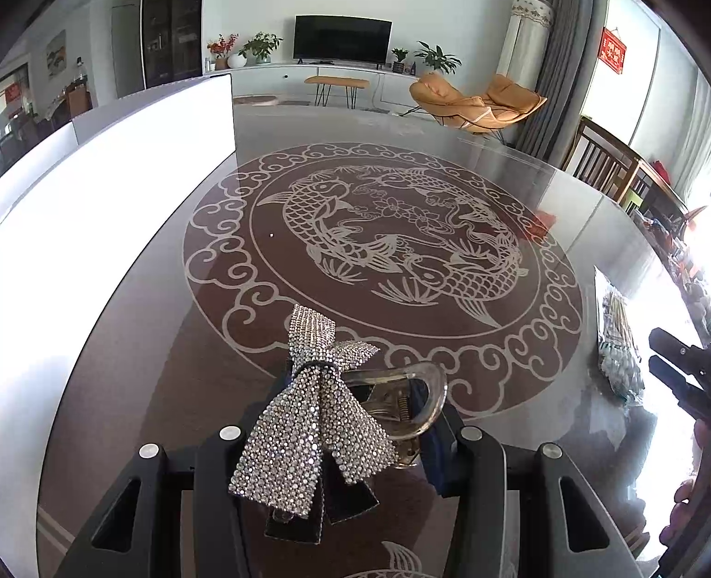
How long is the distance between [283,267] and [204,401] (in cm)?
9.6

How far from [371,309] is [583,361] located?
0.553ft

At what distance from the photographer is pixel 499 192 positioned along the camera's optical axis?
30.6 cm

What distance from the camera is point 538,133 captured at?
72.33 inches

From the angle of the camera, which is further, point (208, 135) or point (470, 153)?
point (470, 153)

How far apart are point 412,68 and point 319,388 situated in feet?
9.669

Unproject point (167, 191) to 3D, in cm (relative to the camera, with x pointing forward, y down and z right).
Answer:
(19.1, -8.4, -15.5)

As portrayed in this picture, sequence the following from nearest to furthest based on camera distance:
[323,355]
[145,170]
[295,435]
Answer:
[295,435] → [323,355] → [145,170]

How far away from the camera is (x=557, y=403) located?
13.7 centimetres

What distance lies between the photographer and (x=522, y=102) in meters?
1.368

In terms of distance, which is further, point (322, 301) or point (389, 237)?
point (389, 237)

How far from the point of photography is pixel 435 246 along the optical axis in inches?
8.38

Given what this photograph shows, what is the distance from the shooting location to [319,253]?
192 mm

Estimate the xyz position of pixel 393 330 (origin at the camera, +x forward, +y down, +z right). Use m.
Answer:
(0.158, 0.023, 0.022)

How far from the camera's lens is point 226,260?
0.178 m

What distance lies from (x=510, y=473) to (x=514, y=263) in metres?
0.196

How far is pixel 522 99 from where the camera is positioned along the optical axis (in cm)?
137.4

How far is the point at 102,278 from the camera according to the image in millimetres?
133

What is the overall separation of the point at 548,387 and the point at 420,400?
0.115m

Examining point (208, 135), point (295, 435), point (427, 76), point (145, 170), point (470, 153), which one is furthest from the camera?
point (427, 76)

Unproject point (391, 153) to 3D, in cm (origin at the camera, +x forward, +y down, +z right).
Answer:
(32.6, -16.9, 4.5)

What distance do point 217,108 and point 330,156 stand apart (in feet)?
0.454

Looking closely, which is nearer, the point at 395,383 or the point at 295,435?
the point at 295,435
